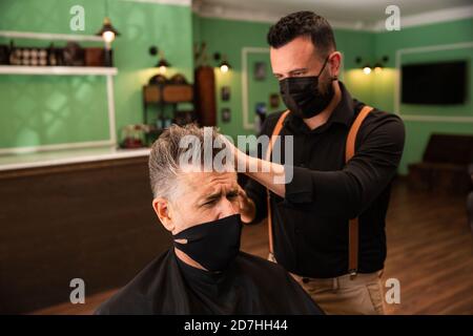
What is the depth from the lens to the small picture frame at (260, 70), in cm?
634.0
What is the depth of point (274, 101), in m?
6.496
